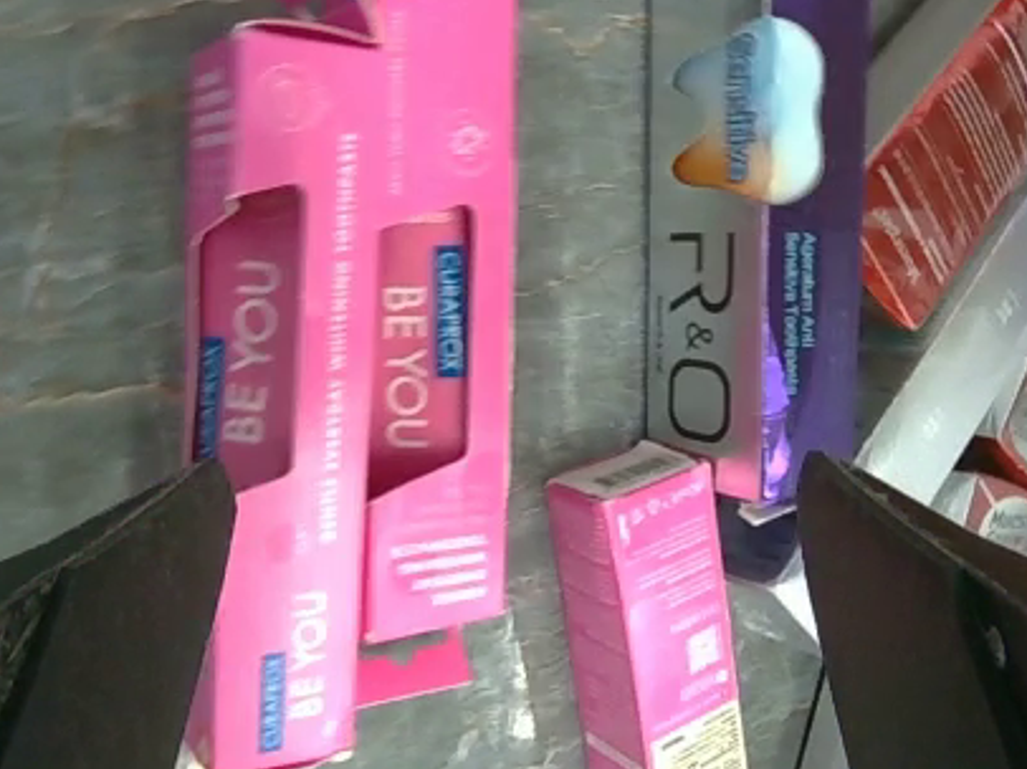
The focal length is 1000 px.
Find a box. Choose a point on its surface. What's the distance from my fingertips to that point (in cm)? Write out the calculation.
Where the fingertips would meet: at (512, 485), depth ≈ 14.9 cm
Box: at (636, 514), depth ≈ 27.1 cm
Ahead = object depth − fingertip depth = 27.1 − 14.9 = 12.2 cm
Right of the fingertips ≈ 3.2 cm
Down from the fingertips ≈ 2.3 cm
Straight-line distance = √(ahead² + right² + down²) = √(12.2² + 3.2² + 2.3²) = 12.8 cm
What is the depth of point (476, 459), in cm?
24.2
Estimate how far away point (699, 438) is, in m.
0.290
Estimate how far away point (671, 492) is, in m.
0.277
